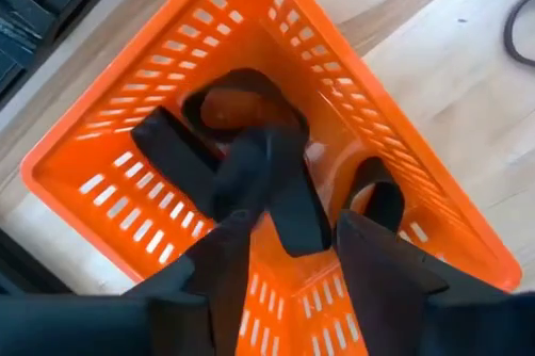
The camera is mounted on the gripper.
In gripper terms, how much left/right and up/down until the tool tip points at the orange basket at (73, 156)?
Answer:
Move 8.4 centimetres left and 1.5 centimetres up.
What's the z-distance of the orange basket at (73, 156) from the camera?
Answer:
About 13.0 centimetres.
